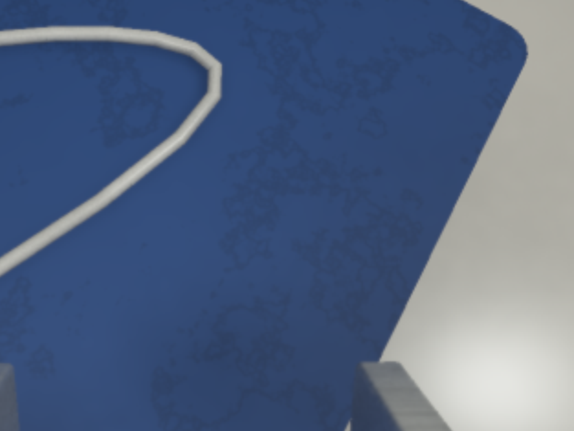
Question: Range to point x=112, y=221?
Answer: 0.193 m

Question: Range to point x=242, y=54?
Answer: 0.224 m

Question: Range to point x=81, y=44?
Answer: 0.211 m

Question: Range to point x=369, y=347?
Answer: 0.200 m

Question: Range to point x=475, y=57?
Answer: 0.246 m

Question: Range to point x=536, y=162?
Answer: 0.237 m

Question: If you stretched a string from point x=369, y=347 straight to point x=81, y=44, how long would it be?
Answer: 0.145 m

